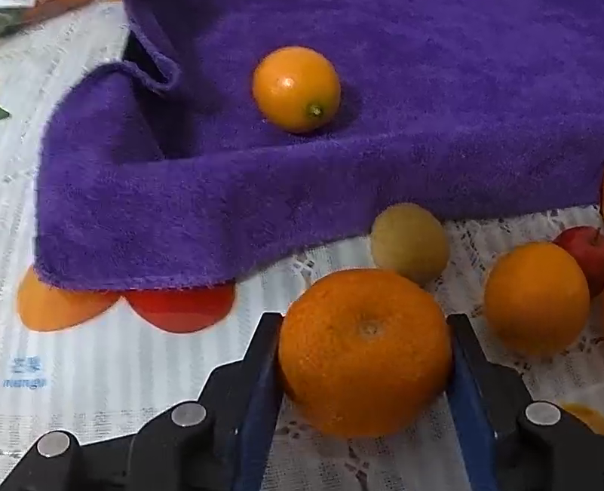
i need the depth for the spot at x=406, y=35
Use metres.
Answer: 0.231 metres.
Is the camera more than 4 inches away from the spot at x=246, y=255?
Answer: Yes.
